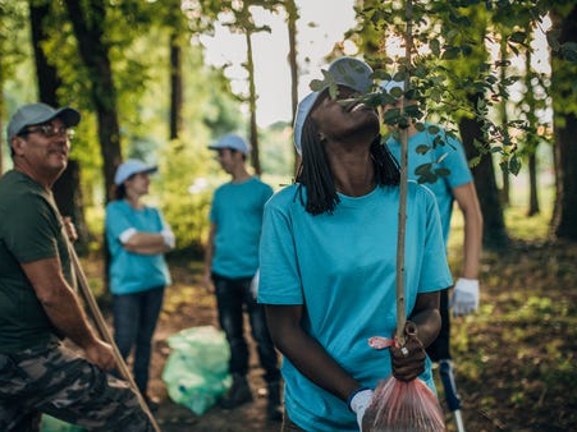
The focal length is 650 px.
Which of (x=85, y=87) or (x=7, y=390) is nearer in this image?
(x=7, y=390)

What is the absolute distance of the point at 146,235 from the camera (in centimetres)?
529

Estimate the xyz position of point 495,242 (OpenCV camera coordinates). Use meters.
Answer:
(4.00, 0.51, 12.71)

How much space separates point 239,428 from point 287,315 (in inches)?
130

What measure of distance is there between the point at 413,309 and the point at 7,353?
6.30ft

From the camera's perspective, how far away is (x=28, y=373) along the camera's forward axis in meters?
3.03

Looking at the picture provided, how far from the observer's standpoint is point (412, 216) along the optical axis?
216cm

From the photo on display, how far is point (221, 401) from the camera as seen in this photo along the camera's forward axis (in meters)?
5.50

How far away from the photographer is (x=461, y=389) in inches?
220

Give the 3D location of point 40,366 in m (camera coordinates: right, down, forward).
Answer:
(-1.17, 0.71, 3.06)

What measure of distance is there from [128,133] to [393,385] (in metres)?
14.2

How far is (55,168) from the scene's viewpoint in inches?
129

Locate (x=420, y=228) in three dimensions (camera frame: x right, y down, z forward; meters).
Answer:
(0.44, 0.04, 2.19)

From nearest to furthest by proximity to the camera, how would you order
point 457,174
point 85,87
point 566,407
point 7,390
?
point 7,390, point 457,174, point 566,407, point 85,87

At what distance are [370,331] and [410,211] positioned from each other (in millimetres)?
413

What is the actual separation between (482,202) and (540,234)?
377cm

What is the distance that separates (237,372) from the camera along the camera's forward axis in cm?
560

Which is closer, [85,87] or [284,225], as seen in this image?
[284,225]

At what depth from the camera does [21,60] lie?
10.7 metres

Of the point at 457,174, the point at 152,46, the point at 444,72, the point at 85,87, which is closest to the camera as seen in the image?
the point at 444,72

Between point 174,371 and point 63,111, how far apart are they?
119 inches

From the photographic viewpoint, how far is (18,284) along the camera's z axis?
304 cm

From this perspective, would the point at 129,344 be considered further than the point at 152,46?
No
